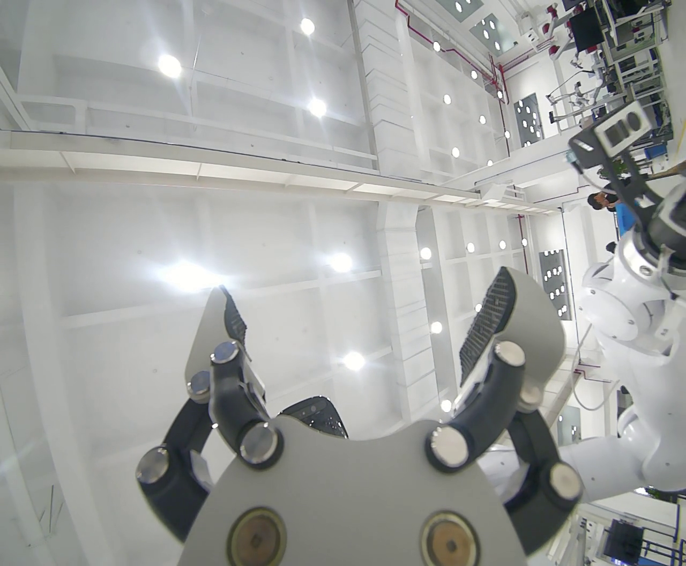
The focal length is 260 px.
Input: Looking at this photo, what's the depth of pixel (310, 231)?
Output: Approx. 4596 mm.
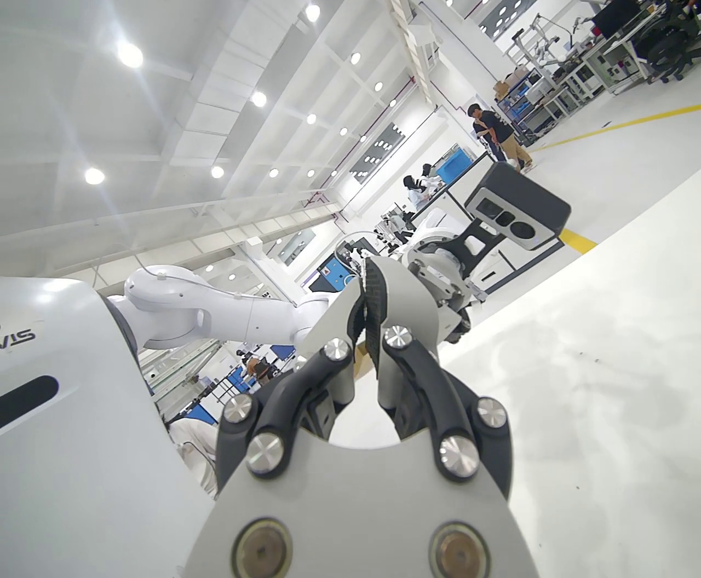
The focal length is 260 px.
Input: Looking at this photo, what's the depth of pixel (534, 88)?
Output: Approx. 4670 mm.
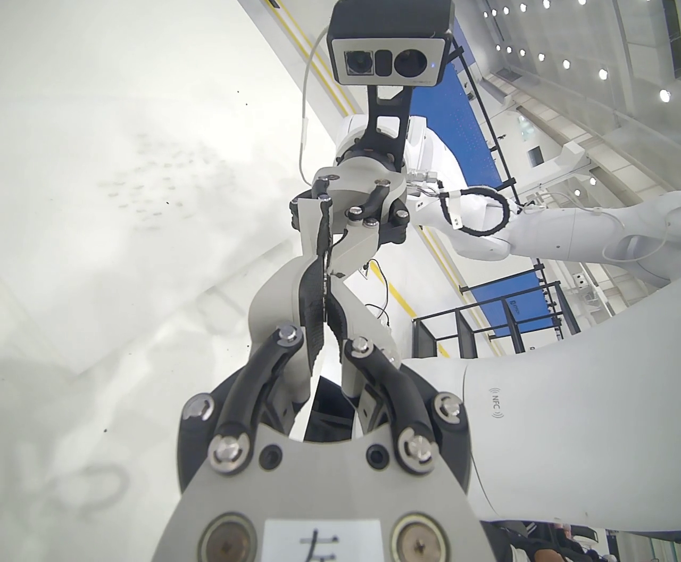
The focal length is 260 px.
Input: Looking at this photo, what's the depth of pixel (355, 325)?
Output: Approx. 102 mm.
